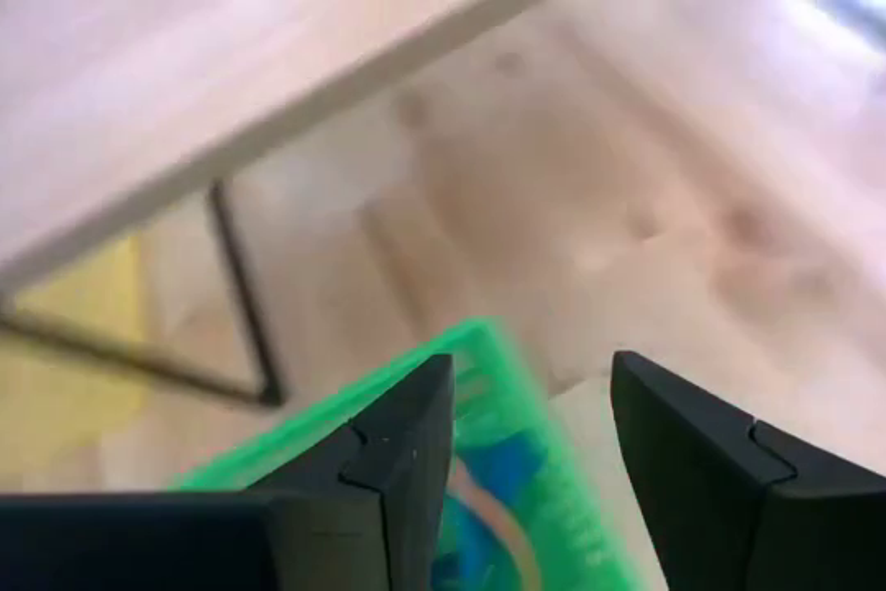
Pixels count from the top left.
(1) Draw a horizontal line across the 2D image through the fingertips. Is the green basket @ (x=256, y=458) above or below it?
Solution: In the 2D image, the green basket @ (x=256, y=458) is below the fingertips.
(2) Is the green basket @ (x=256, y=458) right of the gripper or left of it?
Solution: I'm going with left.
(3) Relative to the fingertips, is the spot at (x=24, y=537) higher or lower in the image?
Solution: In the image, the spot at (x=24, y=537) appears lower than the fingertips.
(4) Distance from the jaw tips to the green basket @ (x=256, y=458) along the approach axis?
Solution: Estimated 7.3 cm.
